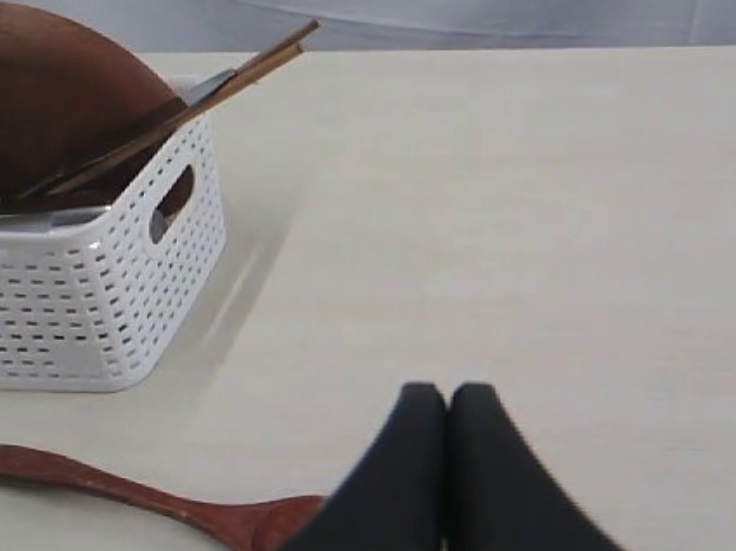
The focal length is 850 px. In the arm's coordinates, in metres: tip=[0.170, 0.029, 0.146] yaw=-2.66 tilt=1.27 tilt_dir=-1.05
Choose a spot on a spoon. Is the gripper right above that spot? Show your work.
Spoon: at (99, 482)
Where the gripper would land: below the picture
Error right in the picture ≈ -0.143 m
Error up in the picture ≈ 0.132 m
Picture right, in the arm's axes = (cos(yaw), sin(yaw)) = (cos(-2.66), sin(-2.66)) = (-0.886, -0.463)
Picture up, in the arm's axes = (-sin(yaw), cos(yaw)) = (0.463, -0.886)
Move = error right × picture right + error up × picture up = -0.143 × (-0.886, -0.463) + 0.132 × (0.463, -0.886) = (0.188, -0.051) m
New position = tip + move = (0.170, 0.029) + (0.188, -0.051) = (0.358, -0.022) m
Distance to move = √(0.188² + (-0.051)²) = 0.195 m
Lined up (within 0.02 m)? 0.195 ≥ 0.02, so no
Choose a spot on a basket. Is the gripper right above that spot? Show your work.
Basket: at (30, 300)
Where the gripper would land: below the picture
Error right in the picture ≈ -0.175 m
Error up in the picture ≈ 0.190 m
Picture right, in the arm's axes = (cos(yaw), sin(yaw)) = (cos(-2.66), sin(-2.66)) = (-0.886, -0.463)
Picture up, in the arm's axes = (-sin(yaw), cos(yaw)) = (0.463, -0.886)
Move = error right × picture right + error up × picture up = -0.175 × (-0.886, -0.463) + 0.190 × (0.463, -0.886) = (0.243, -0.087) m
New position = tip + move = (0.170, 0.029) + (0.243, -0.087) = (0.413, -0.058) m
Distance to move = √(0.243² + (-0.087)²) = 0.258 m
Lined up (within 0.02 m)? 0.258 ≥ 0.02, so no
